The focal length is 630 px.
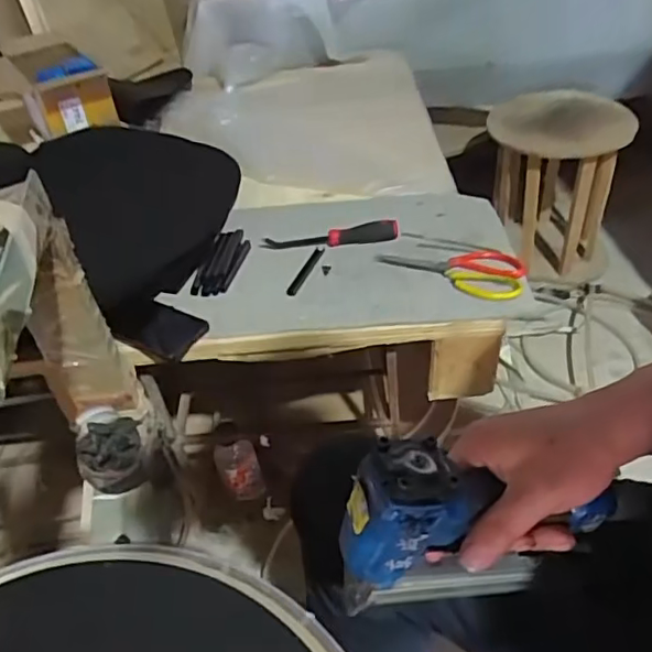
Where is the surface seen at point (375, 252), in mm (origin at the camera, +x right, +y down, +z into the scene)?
(69, -103, 896)

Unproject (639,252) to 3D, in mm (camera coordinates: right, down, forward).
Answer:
(835, -195, 1691)

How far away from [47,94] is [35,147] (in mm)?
191

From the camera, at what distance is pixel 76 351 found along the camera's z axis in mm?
687

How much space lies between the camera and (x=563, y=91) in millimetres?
1556

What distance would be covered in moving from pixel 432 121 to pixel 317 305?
946mm

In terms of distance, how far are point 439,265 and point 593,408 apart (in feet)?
1.585

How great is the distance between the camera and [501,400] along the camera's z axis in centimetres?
128.9

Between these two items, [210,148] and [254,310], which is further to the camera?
[210,148]

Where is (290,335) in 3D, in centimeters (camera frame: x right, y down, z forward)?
(-4.5, 1.2, 79.6)

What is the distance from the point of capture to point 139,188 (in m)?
1.260

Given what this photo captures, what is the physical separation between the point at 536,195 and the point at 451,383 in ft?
2.425

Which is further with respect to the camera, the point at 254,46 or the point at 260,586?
the point at 254,46

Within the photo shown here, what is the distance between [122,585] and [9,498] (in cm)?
90.7

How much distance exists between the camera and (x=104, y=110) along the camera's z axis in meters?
1.283

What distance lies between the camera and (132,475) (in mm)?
730

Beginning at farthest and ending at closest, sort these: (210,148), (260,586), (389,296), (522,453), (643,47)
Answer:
(643,47) → (210,148) → (389,296) → (260,586) → (522,453)

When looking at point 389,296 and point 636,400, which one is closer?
point 636,400

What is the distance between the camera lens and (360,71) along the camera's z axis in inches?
58.34

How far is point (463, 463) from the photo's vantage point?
0.405 meters

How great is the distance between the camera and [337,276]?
86.5 centimetres

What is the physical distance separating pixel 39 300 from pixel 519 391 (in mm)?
968

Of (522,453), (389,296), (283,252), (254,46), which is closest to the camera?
(522,453)
